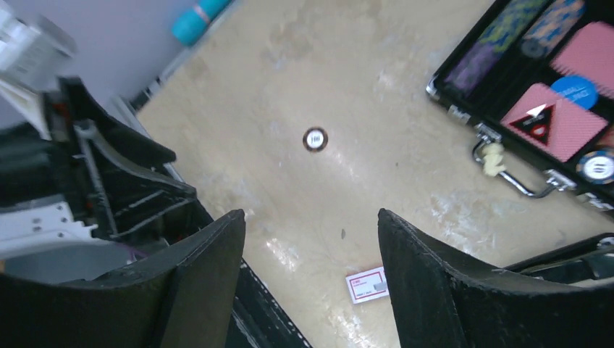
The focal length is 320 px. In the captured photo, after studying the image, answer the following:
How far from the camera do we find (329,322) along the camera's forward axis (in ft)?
1.44

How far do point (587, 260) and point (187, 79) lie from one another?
63.9 centimetres

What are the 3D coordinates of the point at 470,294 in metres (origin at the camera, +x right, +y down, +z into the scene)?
(0.032, 0.023, 0.063)

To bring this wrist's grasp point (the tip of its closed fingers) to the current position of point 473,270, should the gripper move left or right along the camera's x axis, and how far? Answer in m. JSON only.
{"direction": "right", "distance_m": 0.042}

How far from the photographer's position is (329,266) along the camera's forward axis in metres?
0.45

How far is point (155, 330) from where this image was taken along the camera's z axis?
2.61 inches

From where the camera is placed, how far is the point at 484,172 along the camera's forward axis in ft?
1.37

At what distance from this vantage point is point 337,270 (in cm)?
44.8

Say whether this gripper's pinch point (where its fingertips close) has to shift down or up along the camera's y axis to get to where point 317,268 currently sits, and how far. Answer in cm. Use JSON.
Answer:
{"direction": "down", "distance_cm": 10.5}

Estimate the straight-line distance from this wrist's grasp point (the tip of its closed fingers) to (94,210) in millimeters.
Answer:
200

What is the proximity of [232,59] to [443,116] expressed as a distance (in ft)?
1.21

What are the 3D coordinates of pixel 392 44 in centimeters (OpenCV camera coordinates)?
(12.4, -20.6, 48.3)

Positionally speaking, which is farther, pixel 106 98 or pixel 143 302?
pixel 106 98

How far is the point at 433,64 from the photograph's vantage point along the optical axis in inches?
18.16

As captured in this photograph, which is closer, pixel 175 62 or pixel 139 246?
pixel 139 246

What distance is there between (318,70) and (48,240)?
1.421 feet

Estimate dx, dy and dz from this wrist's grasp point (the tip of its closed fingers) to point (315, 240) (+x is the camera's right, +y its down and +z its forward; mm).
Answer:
(6, 65, 316)

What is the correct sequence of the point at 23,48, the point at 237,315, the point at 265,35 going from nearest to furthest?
1. the point at 23,48
2. the point at 237,315
3. the point at 265,35

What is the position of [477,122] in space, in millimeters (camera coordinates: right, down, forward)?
(211, -72, 400)

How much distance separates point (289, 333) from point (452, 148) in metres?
0.35

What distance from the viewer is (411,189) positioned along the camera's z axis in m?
0.44

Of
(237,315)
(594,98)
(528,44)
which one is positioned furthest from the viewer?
(237,315)

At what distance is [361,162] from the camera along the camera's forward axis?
0.47 m

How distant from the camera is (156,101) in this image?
0.59m

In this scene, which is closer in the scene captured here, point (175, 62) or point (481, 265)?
point (481, 265)

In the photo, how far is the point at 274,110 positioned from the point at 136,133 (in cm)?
23.8

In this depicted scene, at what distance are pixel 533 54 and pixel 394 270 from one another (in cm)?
43.2
